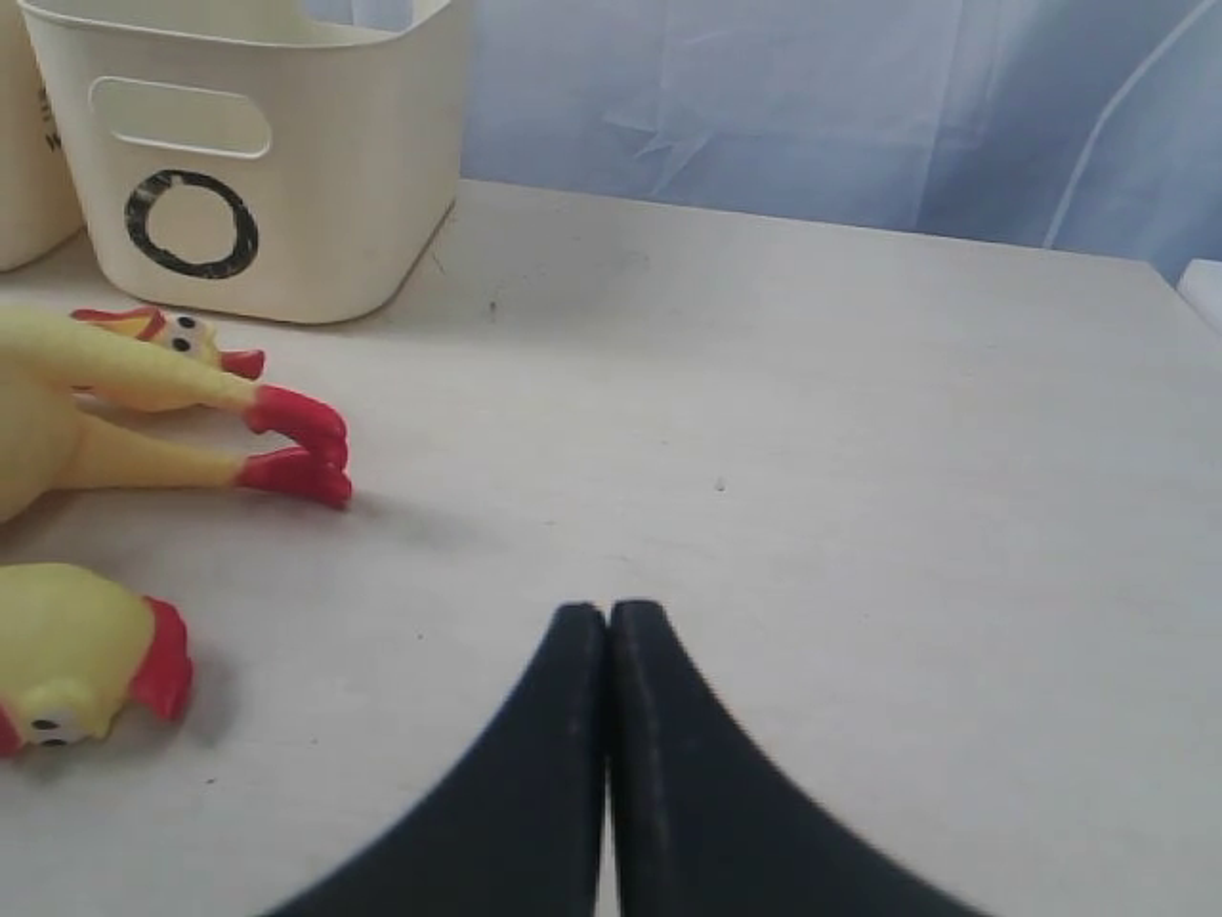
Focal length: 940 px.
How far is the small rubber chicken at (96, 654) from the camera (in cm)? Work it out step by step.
True span ≈ 4.9 cm
Endpoints: (96, 575), (96, 738)
Span in the image = 738 − 575 = 163 px
Distance from the camera = focal length × true span ÷ span in the image = 940 × 4.9 ÷ 163 = 28.3 cm
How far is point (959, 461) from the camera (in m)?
0.453
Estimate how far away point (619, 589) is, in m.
0.362
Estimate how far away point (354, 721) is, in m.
0.304
